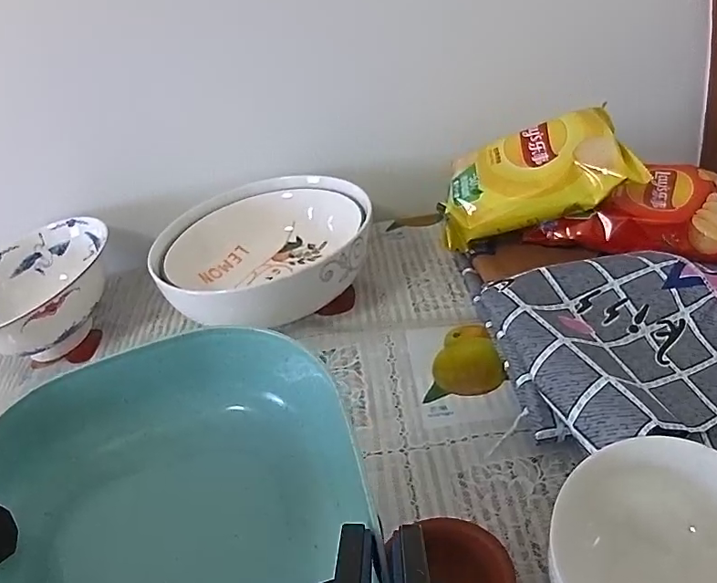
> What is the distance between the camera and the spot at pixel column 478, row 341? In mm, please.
Approximately 406 mm.
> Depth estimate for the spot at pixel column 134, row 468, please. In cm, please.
Approximately 17.3 cm.
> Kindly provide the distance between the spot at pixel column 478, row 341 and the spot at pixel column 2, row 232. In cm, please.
Around 53.3 cm.
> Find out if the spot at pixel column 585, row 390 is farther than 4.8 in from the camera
Yep
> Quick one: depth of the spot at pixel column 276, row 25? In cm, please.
Roughly 49.4 cm from the viewpoint.
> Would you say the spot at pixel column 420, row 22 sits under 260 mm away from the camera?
Nope
